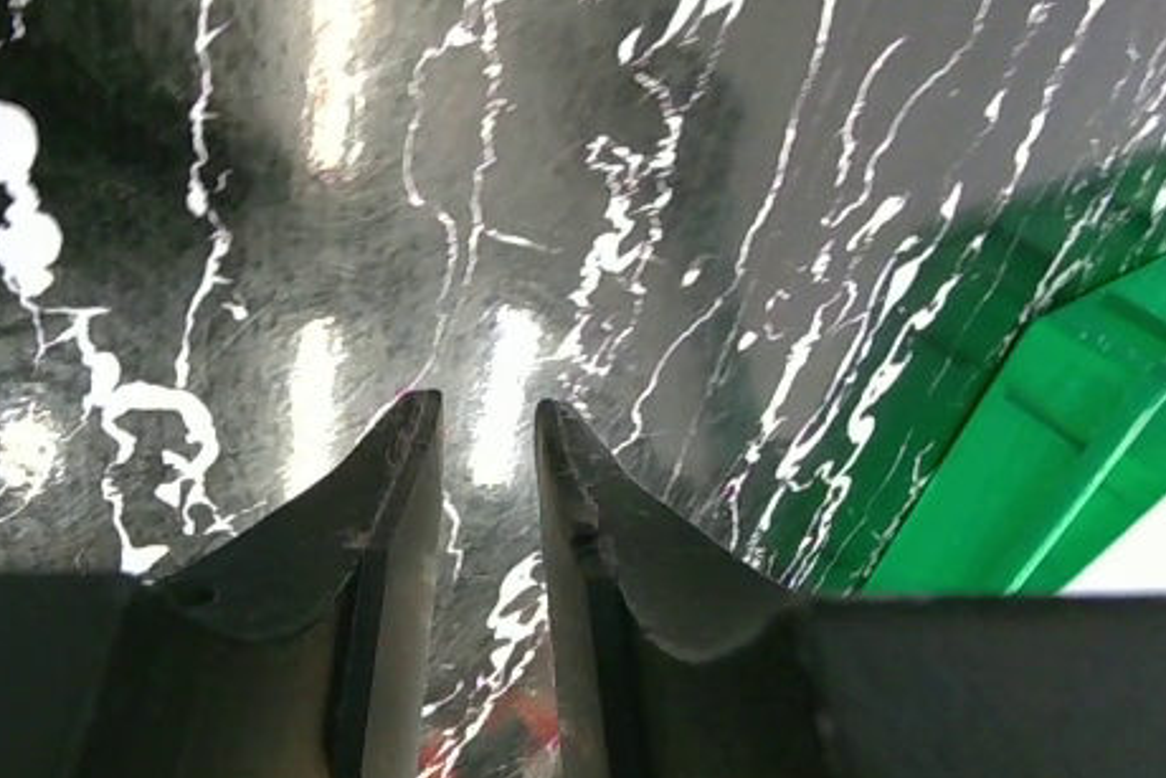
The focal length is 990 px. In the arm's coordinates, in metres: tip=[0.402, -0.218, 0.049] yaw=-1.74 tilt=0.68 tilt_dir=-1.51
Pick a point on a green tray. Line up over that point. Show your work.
Green tray: at (1108, 396)
Spot straight below the gripper: (362, 295)
Error right in the picture ≈ 0.320 m
Error up in the picture ≈ -0.192 m
Picture right, in the arm's axes = (cos(yaw), sin(yaw)) = (cos(-1.74), sin(-1.74)) = (-0.168, -0.986)
Picture up, in the arm's axes = (-sin(yaw), cos(yaw)) = (0.986, -0.168)
Move = error right * picture right + error up * picture up = 0.320 * (-0.168, -0.986) + (-0.192) * (0.986, -0.168) = (-0.243, -0.283) m
Goal = tip + move = (0.402, -0.218) + (-0.243, -0.283) = (0.159, -0.501) m
Length of the move = sqrt((-0.243)^2 + (-0.283)^2) = 0.373 m
Lined up already (within 0.02 m)? 0.373 >= 0.02, so no
